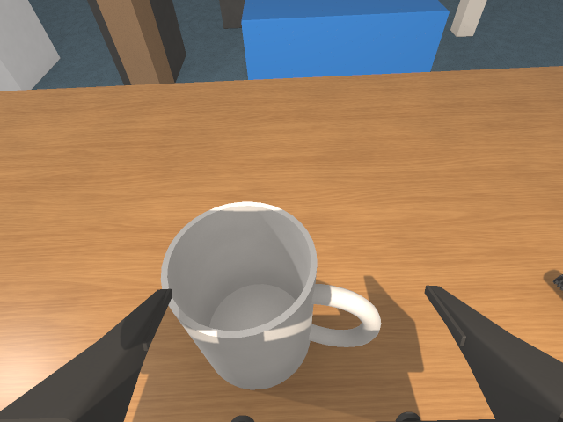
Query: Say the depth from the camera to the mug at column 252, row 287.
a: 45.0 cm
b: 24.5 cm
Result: b: 24.5 cm
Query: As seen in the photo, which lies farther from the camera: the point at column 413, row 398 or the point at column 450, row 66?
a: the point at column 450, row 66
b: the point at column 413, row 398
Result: a: the point at column 450, row 66
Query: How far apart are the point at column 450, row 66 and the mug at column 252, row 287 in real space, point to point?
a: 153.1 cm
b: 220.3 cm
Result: b: 220.3 cm
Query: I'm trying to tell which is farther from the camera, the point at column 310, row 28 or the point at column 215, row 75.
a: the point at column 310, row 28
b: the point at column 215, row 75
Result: b: the point at column 215, row 75
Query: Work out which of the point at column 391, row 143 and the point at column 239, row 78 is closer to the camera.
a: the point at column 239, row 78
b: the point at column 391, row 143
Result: b: the point at column 391, row 143
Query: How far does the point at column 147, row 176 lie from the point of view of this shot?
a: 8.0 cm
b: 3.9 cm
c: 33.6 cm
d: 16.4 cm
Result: c: 33.6 cm
